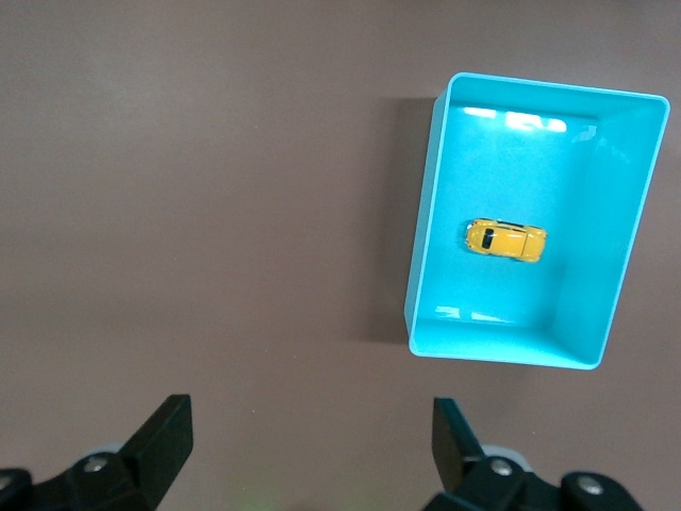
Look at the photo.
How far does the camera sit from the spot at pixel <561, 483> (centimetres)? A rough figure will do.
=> around 10cm
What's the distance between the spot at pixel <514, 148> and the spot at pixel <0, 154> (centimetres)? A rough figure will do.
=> around 67cm
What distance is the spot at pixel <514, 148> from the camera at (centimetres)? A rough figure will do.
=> around 54cm
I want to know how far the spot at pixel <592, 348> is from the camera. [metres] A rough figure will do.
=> around 0.51m
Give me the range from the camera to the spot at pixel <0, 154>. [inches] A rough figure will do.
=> around 21in
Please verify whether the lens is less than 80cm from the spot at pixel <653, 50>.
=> yes
